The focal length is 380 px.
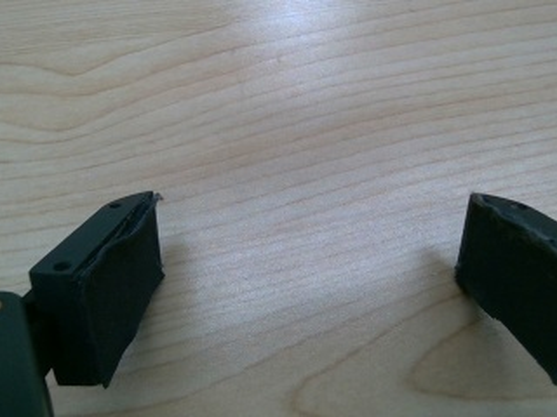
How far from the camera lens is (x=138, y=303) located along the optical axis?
0.079 m

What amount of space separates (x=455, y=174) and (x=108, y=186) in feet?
0.346

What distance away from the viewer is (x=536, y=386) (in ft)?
0.297

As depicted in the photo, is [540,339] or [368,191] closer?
[540,339]

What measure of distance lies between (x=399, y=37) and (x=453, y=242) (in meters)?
0.082

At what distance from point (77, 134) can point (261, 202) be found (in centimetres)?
6.5

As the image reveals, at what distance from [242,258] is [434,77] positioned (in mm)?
93

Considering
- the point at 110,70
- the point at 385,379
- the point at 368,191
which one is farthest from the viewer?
the point at 110,70

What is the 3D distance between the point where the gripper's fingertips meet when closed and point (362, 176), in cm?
2.5

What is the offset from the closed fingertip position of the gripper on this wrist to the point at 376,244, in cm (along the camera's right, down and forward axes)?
(2.0, 0.2, -0.8)

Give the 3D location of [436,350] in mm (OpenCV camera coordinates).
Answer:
(39, 35, 94)

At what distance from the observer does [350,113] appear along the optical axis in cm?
12.6

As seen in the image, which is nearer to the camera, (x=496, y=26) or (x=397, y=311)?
(x=397, y=311)

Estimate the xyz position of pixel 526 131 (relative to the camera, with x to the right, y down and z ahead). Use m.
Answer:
(0.081, -0.025, 0.124)

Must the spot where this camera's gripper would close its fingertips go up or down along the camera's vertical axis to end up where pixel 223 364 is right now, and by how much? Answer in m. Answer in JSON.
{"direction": "down", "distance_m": 0.031}

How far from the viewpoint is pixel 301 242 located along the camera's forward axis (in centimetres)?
10.6

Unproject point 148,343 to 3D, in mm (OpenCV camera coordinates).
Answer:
(-33, 34, 94)

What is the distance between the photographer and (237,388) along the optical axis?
0.090 meters

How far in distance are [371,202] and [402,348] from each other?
1.60 inches

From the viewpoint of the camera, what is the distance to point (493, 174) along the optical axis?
116 mm

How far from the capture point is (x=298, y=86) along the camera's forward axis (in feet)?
0.430

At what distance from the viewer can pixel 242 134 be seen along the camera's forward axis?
12.2 centimetres

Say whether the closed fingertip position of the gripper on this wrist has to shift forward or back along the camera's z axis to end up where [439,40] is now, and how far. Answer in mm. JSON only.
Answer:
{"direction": "forward", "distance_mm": 28}

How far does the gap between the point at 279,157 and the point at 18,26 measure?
4.63 inches

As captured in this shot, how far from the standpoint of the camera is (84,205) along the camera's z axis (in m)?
0.110

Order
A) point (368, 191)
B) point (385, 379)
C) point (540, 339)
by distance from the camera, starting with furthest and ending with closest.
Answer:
point (368, 191)
point (385, 379)
point (540, 339)

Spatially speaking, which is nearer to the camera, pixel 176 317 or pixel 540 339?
pixel 540 339
